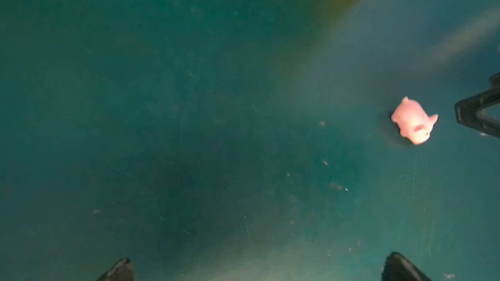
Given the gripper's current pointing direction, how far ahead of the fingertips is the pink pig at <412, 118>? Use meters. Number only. 0.18
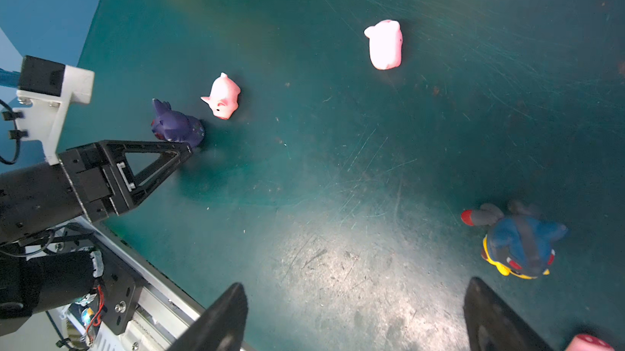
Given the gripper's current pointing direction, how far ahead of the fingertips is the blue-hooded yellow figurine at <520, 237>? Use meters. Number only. 0.05
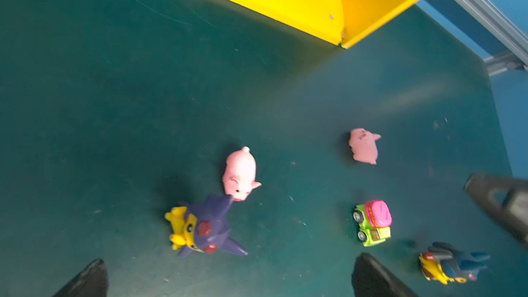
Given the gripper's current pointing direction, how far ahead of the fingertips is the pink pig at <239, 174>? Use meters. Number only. 0.13
